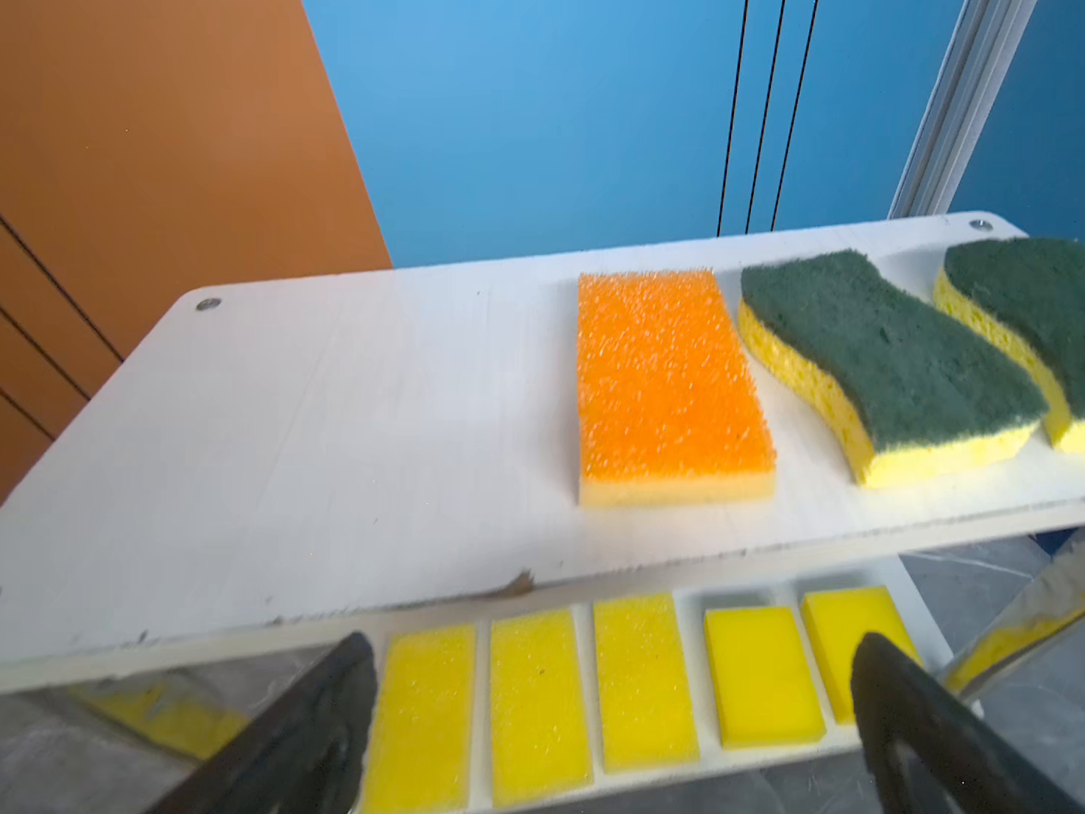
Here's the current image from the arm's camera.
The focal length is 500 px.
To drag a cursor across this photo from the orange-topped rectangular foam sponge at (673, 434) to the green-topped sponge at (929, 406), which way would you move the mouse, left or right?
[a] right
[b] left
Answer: [a]
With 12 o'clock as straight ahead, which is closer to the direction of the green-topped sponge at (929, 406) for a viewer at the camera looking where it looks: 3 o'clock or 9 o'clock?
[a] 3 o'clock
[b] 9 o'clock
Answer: [a]
